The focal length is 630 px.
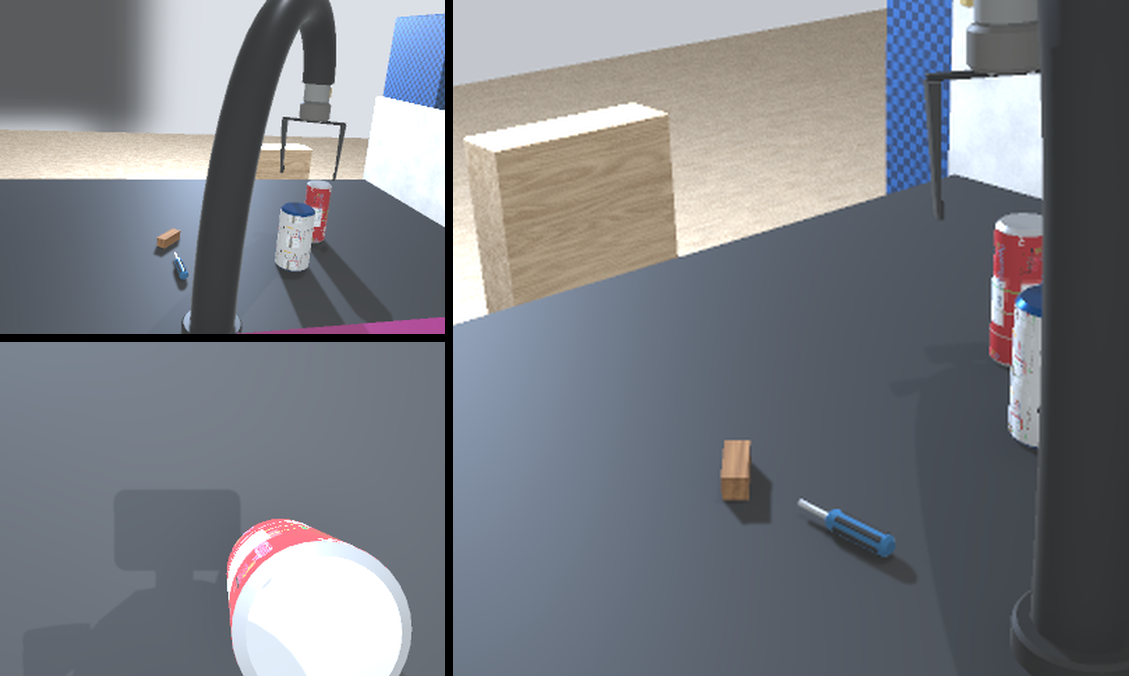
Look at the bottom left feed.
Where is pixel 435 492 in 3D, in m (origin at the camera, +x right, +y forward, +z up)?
(0.106, 0.314, 0.008)

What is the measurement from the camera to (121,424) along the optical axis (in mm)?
312

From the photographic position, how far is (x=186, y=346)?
0.31 m

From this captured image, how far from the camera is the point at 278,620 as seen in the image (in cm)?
18.0

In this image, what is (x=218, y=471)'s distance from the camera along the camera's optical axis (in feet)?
1.03

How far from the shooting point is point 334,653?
181 millimetres

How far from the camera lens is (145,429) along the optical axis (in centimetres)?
31.2

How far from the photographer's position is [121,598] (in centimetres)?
31.5

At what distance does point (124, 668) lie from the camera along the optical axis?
316mm

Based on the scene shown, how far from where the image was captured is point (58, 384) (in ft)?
1.02
